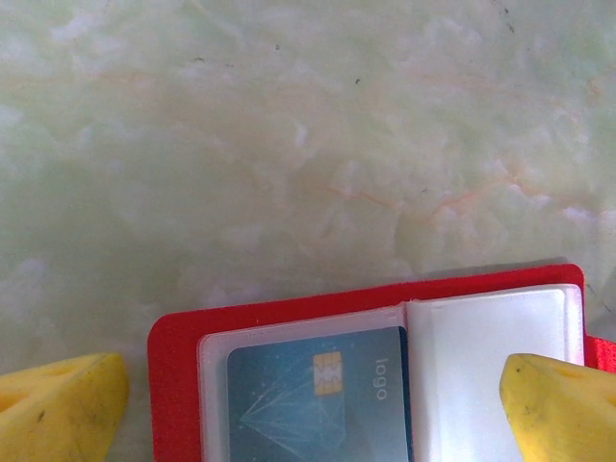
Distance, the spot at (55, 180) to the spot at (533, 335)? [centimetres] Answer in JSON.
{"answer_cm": 15.5}
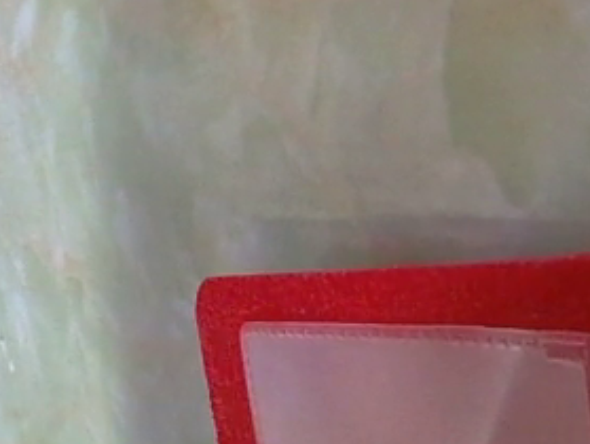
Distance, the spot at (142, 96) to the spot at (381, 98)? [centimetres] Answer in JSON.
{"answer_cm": 7.0}
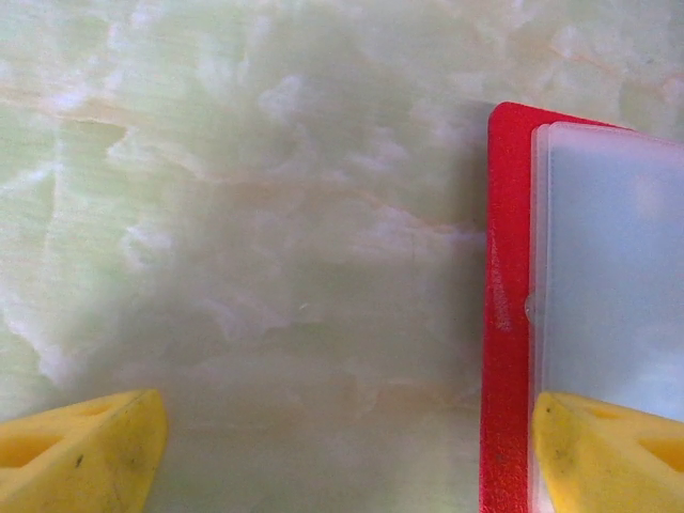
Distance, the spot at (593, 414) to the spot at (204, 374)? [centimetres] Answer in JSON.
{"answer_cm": 8.2}
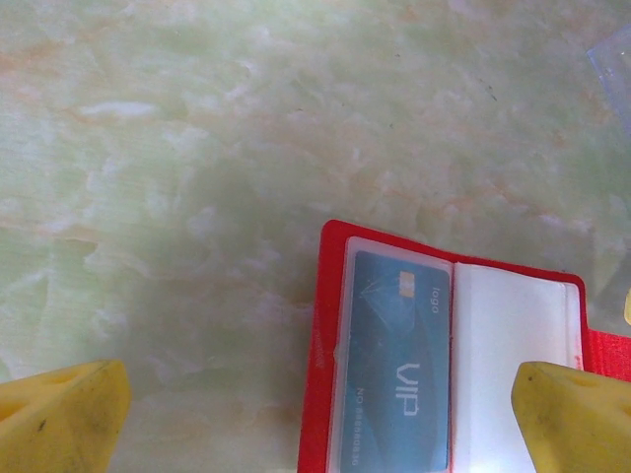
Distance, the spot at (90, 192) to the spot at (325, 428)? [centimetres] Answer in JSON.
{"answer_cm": 13.1}
